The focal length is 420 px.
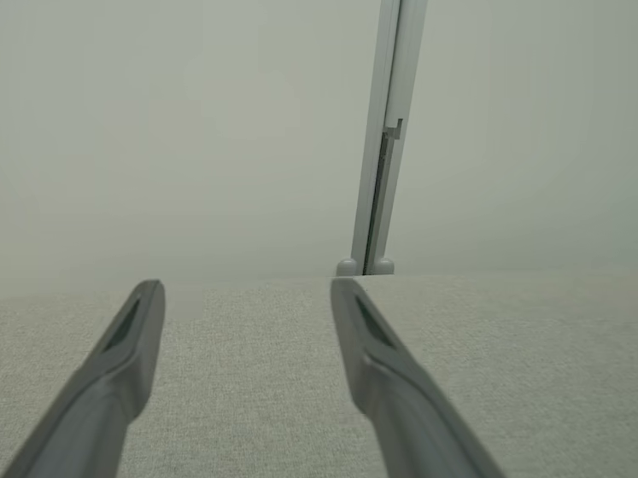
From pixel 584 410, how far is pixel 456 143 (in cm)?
57.7

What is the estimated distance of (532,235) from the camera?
91.2 centimetres

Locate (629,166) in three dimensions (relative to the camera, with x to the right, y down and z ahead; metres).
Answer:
(0.603, -0.140, 0.892)

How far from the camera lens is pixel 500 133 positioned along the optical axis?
814mm

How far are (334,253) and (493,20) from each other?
47.4 centimetres

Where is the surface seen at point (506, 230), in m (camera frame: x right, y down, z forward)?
(0.375, -0.015, 0.896)

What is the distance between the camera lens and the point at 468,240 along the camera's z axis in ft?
2.916

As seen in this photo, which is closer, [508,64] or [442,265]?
[508,64]

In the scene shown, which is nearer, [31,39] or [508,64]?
[31,39]

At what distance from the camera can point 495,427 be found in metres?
0.287

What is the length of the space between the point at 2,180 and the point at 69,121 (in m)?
0.162

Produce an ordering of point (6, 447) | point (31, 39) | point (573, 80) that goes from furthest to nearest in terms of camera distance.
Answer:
point (573, 80) → point (31, 39) → point (6, 447)

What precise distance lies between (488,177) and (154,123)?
61.8 cm

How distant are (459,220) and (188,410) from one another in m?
0.714

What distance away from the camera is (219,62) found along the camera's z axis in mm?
665

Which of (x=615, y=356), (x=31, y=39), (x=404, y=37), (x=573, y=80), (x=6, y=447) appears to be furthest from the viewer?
(x=573, y=80)

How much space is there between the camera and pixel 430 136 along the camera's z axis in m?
0.789

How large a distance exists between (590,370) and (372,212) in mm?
527

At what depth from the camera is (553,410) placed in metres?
0.307

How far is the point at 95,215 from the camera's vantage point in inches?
27.69

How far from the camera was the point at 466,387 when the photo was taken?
0.322 m

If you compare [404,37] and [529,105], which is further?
[529,105]

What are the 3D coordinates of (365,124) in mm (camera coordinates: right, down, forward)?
(81, -201, 759)
